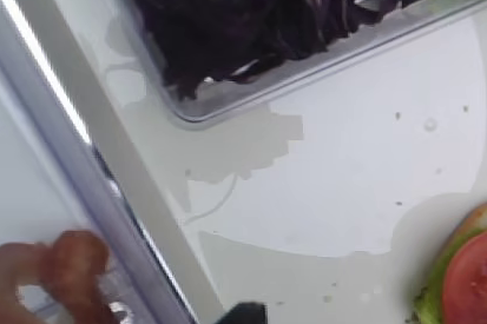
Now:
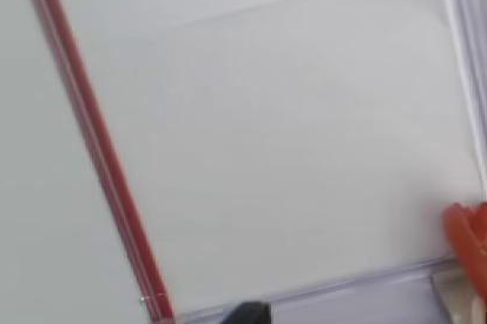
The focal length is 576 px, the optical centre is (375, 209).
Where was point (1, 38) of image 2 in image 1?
out of view
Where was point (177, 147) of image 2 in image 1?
out of view
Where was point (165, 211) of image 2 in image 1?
out of view
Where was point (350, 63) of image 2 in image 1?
out of view
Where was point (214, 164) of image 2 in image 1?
out of view
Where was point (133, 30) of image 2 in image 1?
out of view
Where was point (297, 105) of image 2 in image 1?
out of view
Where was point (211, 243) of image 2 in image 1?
out of view
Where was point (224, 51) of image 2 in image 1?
out of view
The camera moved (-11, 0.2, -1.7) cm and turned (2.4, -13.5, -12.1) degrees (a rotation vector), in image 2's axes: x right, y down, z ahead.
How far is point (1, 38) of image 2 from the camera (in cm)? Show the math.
Same point in image 1: out of view, so can't triangulate
Depth by eye ≈ 23.6 cm
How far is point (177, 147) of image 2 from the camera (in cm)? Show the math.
Same point in image 1: out of view, so can't triangulate
Depth by eye ≈ 25.0 cm
